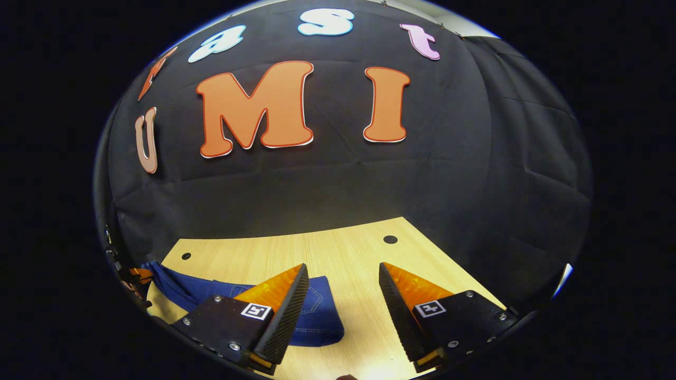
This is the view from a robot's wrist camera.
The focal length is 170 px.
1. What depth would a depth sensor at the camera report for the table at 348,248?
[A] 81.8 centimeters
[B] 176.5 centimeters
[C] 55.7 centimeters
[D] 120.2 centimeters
C
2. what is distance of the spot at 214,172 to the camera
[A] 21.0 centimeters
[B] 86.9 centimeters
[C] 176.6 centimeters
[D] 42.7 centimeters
D
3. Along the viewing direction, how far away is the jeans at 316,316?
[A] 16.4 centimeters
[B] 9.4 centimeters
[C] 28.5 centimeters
C
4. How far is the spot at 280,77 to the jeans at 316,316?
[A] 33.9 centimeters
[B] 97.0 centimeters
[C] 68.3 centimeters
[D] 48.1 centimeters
C
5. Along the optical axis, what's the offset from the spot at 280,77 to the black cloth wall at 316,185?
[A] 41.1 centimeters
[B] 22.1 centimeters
B
